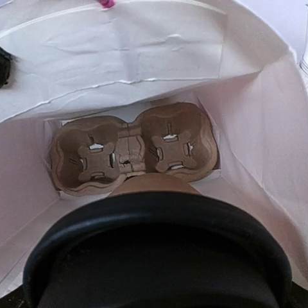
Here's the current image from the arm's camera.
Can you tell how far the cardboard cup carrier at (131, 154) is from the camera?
Around 24.4 cm.
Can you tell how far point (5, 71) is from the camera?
Around 7.1 cm.
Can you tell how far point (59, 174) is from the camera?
Around 24.5 cm.
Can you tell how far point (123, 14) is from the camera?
Around 6.1 cm.
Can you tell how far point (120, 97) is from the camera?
Around 9.8 cm.
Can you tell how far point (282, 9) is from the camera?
Around 38.7 cm.
